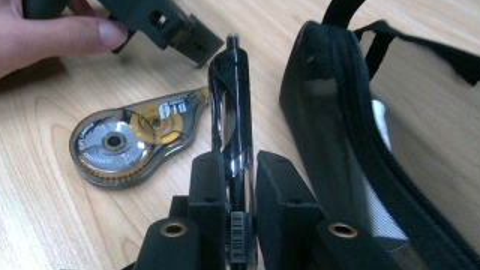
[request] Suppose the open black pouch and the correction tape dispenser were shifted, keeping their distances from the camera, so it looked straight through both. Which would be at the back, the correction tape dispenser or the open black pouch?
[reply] the correction tape dispenser
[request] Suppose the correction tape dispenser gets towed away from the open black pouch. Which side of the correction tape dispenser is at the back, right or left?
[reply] right
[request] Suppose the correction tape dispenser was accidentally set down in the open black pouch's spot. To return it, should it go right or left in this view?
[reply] left
